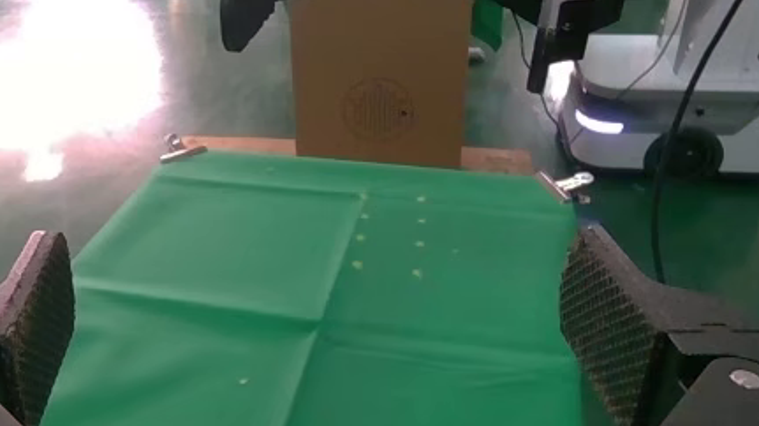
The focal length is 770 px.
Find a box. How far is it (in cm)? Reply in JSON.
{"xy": [375, 32], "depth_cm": 153.5}
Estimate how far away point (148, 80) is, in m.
2.71
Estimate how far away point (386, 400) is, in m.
0.72
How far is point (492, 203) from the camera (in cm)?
98.6
